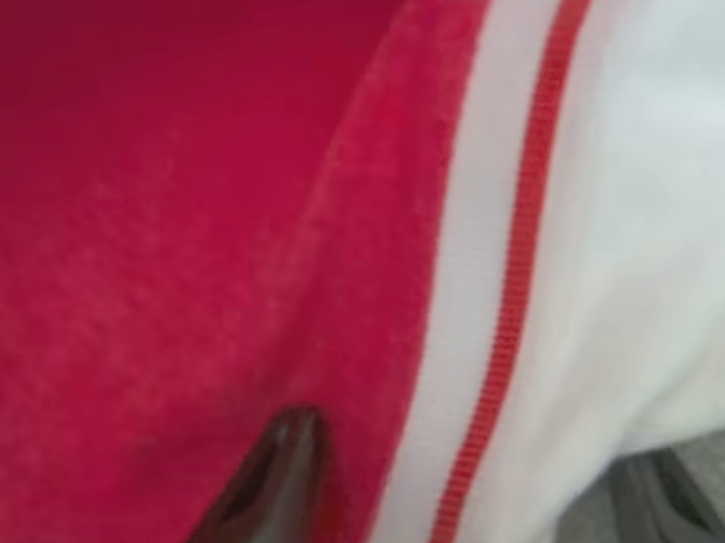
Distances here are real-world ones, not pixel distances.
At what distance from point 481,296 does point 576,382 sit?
0.015 m

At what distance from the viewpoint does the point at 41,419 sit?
0.330 feet

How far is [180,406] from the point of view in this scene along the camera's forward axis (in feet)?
0.320

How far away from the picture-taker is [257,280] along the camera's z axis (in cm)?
9.7

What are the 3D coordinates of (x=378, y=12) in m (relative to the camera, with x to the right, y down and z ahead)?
(0.002, -0.034, 0.100)

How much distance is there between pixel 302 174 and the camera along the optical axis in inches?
3.87

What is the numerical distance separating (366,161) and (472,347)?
0.089 feet

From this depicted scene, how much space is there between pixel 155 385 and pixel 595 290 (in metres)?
0.058

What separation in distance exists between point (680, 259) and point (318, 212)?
45 mm

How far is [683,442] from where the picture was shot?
8.4 cm

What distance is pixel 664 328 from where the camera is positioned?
0.262 feet

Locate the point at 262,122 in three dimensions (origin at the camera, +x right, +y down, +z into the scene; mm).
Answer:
(-13, -20, 101)

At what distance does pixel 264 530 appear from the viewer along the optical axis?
7.8 centimetres

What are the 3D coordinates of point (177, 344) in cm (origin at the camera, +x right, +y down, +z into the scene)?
(-2.4, 1.0, 9.8)

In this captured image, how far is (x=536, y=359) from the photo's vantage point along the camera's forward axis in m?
0.082

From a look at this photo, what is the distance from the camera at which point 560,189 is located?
82mm
